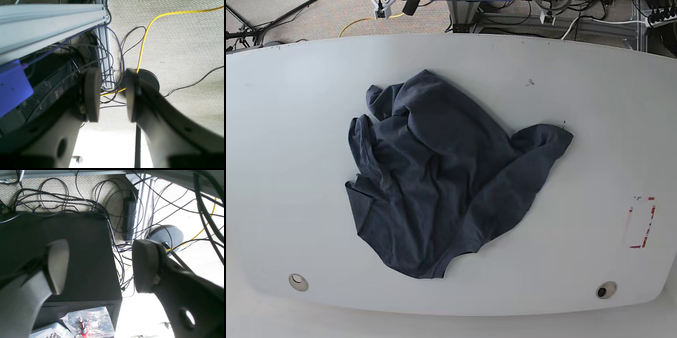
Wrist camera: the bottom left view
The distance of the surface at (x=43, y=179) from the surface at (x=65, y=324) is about 23 in.
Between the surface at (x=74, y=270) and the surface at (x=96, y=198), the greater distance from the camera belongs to the surface at (x=96, y=198).
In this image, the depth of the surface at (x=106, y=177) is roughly 22 in.
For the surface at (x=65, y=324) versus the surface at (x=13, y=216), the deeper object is the surface at (x=13, y=216).
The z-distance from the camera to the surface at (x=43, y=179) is 21 in.
